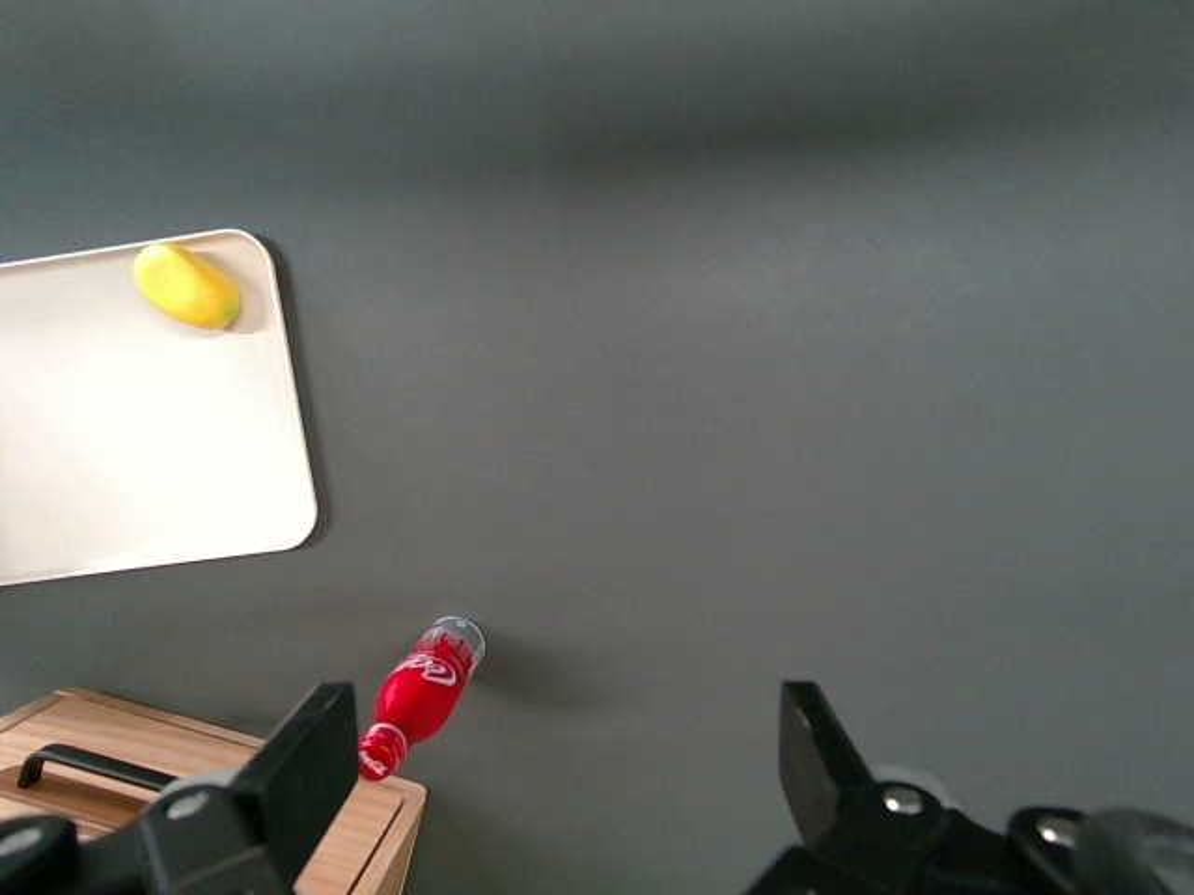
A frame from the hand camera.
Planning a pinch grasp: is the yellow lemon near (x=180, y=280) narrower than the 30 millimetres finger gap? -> nope
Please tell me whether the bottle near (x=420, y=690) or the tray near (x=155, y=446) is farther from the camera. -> tray
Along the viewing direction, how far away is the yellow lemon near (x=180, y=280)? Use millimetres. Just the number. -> 551
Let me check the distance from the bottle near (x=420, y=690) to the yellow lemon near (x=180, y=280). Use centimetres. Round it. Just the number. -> 36
